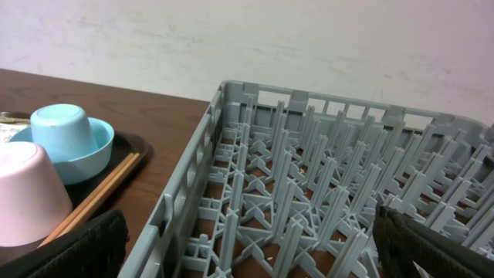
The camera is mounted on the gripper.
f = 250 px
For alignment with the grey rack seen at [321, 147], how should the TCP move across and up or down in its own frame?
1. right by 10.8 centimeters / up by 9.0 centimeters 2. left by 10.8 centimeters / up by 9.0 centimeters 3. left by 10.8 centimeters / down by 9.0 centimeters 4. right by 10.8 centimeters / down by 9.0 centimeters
4.

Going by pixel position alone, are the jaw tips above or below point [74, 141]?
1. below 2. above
1.

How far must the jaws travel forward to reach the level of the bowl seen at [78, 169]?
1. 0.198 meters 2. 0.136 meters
1.

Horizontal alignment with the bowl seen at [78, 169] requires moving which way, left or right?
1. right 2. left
2.

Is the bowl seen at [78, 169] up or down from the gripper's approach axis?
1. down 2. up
1.

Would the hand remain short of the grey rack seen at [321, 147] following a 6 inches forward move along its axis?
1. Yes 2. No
1.

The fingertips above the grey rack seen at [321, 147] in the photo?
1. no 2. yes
1.

